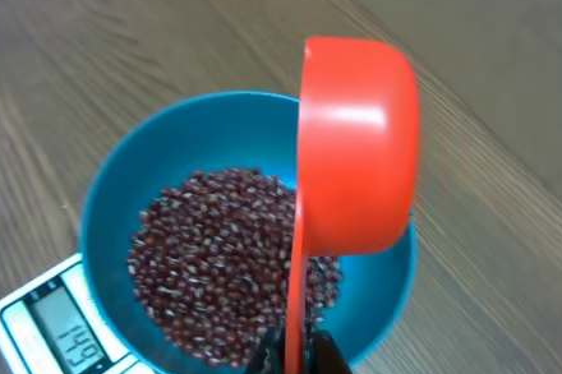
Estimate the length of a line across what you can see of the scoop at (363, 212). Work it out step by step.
Physical size ~ 2.8 cm
Edges: (296, 209), (407, 215)
Apparent size = sqrt((407 - 296)**2 + (215 - 209)**2) = 111 px
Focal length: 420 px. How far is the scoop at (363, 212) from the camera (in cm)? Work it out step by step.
Depth = focal length * physical size / apparent size = 420 * 2.8 / 111 = 10.6 cm
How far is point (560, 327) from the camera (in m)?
0.34
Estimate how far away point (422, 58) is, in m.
0.46
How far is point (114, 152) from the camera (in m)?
0.21
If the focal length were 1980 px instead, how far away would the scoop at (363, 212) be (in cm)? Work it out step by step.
Depth = focal length * physical size / apparent size = 1980 * 2.8 / 111 = 49.9 cm
